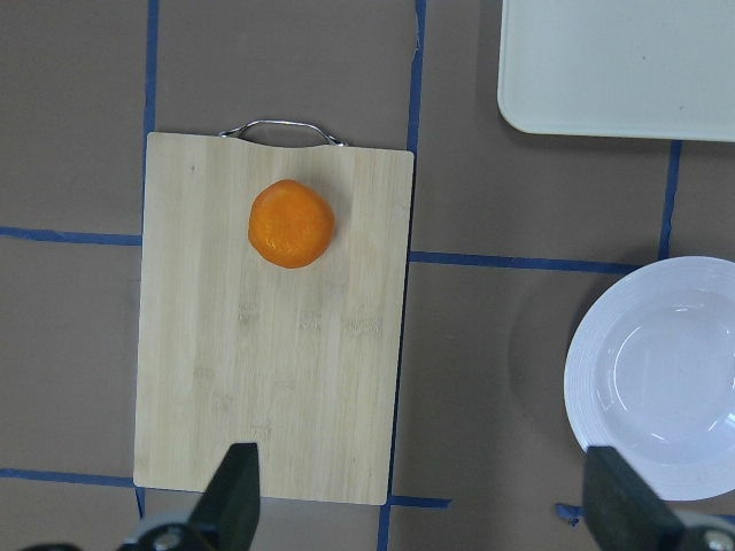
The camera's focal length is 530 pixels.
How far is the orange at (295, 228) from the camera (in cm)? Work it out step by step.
Actual size: about 7.0 cm
Edge pixels: (254, 201), (325, 248)
Size in pixels = sqrt((325 - 254)^2 + (248 - 201)^2) = 85 px
Distance from the camera = focal length * actual size / size in pixels = 530 * 7.0 / 85 = 43.6 cm
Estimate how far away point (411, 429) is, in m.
0.51
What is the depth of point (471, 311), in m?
0.50
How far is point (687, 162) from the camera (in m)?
0.49
